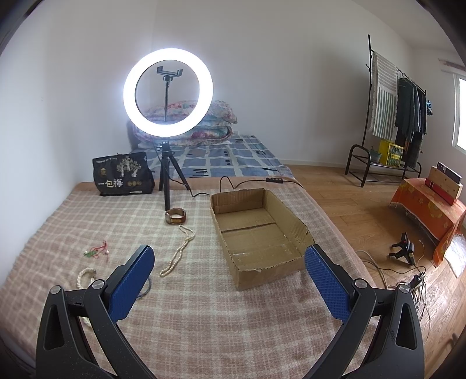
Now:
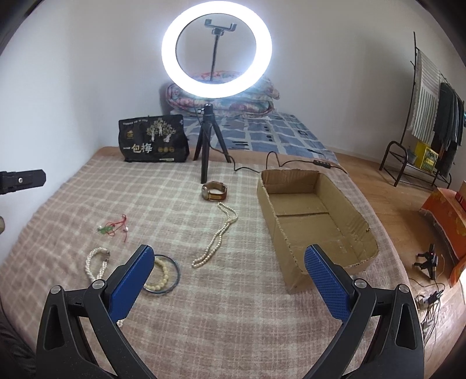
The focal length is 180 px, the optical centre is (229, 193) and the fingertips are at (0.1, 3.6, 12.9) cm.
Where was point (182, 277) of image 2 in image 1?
[152, 284]
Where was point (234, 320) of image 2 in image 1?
[194, 313]
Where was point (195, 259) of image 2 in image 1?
[162, 270]
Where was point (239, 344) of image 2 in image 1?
[200, 331]
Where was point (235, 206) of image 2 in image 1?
[193, 227]
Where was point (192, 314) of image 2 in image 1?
[162, 311]
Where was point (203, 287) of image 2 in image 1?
[169, 290]
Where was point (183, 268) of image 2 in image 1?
[153, 277]
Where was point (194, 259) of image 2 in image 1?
[161, 270]
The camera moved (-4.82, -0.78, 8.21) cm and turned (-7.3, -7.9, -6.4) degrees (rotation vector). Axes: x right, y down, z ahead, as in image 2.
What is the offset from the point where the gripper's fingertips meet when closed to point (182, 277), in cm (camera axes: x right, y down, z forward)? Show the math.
Same point in image 1: (152, 284)
Lens distortion: too large to triangulate
Depth by eye ~ 24.7 cm
Right of the camera ~ -7.2 cm
Down from the camera ~ 12.8 cm
From the fingertips = (right, down, depth) - fingertips = (-7.2, 12.8, 24.7) - (0.1, 3.6, 12.9) = (-7.3, 9.2, 11.8) cm
Would closing now pinch that exact spot? no
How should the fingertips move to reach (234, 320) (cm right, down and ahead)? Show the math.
Same point in image 1: (194, 313)
Lens distortion: large, but it has little effect on this depth
With the camera's turn undone = (194, 313) rotated by (7.3, 7.9, 6.4) degrees = (210, 278)
Shift in y = 278 - 320 = -42 px
Pixels from centre = 278 - 193 = 85 px
Depth = (focal length * move down - pixels from centre * move ahead) / shift = (180 * (-0.78) - 85 * 8.21) / (-42) = (-140.4 - 697.85) / (-42) = -838.25 / (-42) = 20.0 cm
Right of the camera ~ 0.7 cm
Down from the camera ~ 17.1 cm
From the fingertips = (right, down, depth) - fingertips = (0.7, 17.1, 20.0) - (0.1, 3.6, 12.9) = (0.6, 13.5, 7.1) cm
Would closing now pinch that exact spot? no
